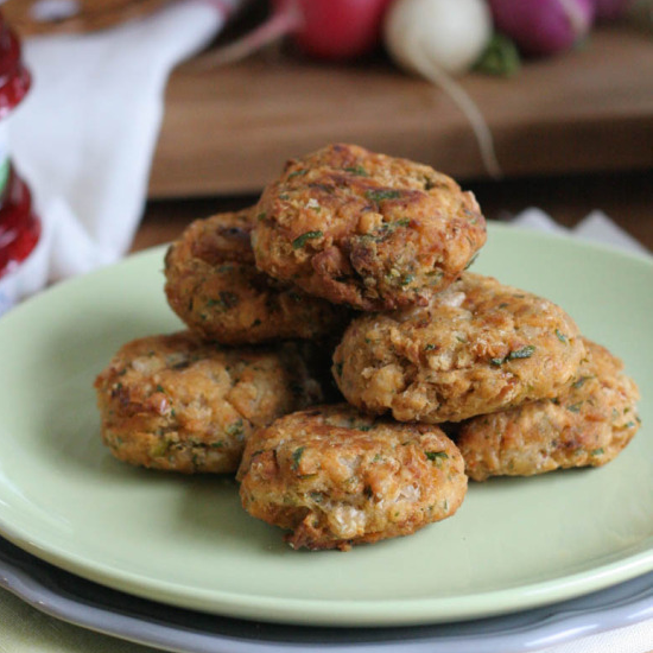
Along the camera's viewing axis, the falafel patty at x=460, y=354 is 56.2 centimetres out.
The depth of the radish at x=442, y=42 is 80.6 centimetres.
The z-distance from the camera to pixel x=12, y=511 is 57.0 centimetres.
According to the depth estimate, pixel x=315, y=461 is 54.9 centimetres from the camera.
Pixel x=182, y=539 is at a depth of 56.5 centimetres.
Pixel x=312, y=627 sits 54.3 centimetres from the camera.
